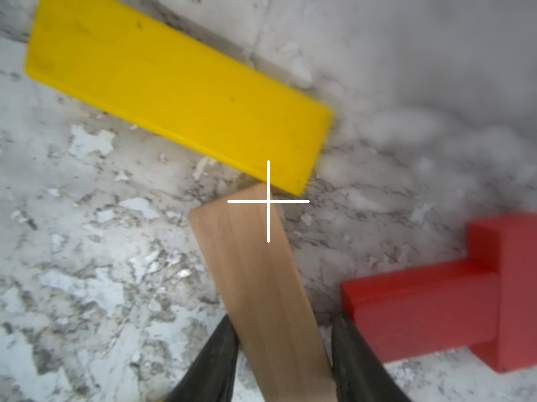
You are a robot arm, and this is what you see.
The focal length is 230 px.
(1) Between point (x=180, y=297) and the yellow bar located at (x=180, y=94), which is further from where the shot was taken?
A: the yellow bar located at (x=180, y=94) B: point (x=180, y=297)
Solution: B
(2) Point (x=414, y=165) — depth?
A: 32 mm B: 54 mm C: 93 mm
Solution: C
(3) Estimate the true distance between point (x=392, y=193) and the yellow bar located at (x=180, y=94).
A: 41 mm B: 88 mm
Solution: B
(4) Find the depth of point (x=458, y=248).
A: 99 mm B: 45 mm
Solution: A
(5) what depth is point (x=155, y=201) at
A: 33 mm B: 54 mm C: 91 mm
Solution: C
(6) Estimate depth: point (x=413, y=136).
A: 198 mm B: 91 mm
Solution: B
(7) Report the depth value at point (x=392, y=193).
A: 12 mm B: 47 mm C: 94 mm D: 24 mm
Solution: C
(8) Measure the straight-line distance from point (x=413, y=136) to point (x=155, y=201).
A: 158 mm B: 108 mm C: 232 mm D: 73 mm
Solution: B
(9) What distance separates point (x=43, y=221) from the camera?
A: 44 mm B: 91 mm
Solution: B
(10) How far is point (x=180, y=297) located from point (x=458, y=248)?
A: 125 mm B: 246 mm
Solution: A
